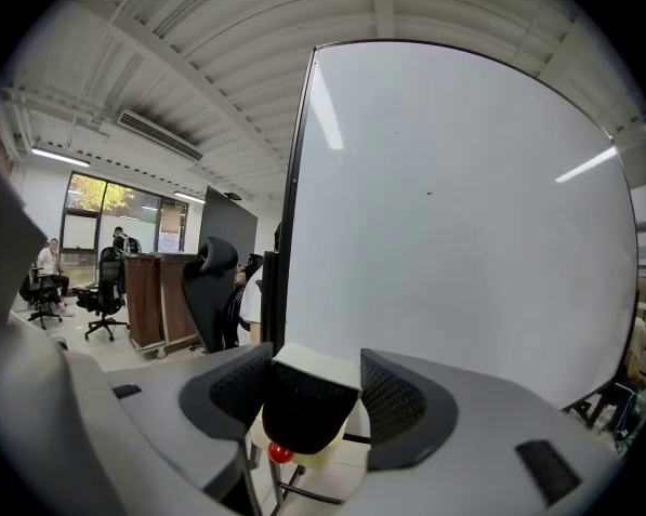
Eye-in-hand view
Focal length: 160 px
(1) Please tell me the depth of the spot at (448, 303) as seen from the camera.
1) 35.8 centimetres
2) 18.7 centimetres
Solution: 2)
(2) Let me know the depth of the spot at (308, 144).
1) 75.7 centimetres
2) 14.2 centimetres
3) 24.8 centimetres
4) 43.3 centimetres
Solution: 3)
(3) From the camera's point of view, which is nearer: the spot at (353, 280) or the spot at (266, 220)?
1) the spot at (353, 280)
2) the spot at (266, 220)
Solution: 1)
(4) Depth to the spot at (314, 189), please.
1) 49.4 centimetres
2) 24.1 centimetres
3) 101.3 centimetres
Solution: 2)
